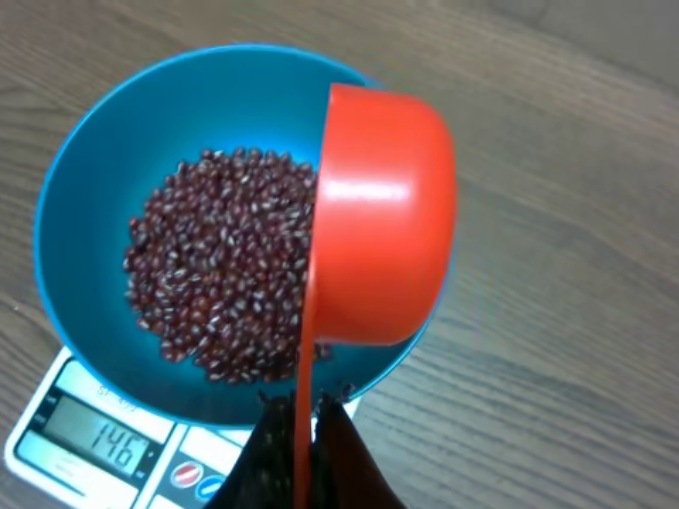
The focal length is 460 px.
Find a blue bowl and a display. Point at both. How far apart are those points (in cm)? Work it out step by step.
Blue bowl: pixel (229, 96), depth ≈ 23.2 cm
Display: pixel (79, 424), depth ≈ 23.2 cm
Offset in the image plane ≈ 18.3 cm
Depth offset = 23.2 − 23.2 = 0.0 cm
Straight-line distance = √(offset in the image plane² + depth offset²) = √(18.3² + 0.0²) = 18.3 cm
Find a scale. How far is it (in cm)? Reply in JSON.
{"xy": [113, 458], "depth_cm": 22.9}
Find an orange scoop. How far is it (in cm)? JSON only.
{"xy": [384, 212], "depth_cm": 9.7}
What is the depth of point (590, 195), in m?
0.317
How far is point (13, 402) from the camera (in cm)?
24.9
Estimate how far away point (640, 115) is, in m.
0.343
